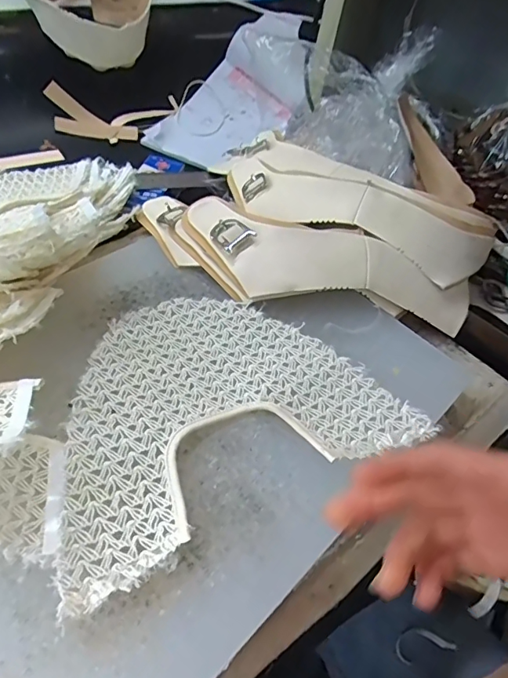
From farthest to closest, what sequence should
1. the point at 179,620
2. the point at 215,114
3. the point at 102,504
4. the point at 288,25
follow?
the point at 288,25 > the point at 215,114 > the point at 102,504 > the point at 179,620

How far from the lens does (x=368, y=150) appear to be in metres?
0.476

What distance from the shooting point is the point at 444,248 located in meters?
0.406

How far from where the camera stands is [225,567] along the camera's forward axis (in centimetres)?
24.2

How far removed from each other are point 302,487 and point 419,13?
2.584ft

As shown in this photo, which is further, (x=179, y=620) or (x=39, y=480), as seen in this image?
(x=39, y=480)

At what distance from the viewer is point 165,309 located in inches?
13.45

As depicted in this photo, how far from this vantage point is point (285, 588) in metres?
0.242

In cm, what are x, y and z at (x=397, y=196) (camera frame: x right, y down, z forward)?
(12.3, -12.2, 41.7)

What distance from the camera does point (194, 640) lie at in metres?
0.220

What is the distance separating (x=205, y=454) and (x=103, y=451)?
5.7 centimetres

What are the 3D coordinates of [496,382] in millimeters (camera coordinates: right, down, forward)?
(189, 34, 378)

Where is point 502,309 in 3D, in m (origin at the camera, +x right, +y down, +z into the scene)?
(0.245, -0.029, 0.478)

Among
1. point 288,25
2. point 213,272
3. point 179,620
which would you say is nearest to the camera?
point 179,620

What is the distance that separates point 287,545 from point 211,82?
61.3 centimetres

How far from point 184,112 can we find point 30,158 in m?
0.209

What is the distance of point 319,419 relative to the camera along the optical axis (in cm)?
30.5

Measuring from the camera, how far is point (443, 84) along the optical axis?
0.819 metres

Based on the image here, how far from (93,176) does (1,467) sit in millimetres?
310

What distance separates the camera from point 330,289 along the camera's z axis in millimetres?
359

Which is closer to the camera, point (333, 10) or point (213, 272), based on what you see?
point (213, 272)

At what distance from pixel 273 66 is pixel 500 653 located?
56.2cm

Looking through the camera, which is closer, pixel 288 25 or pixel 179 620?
pixel 179 620
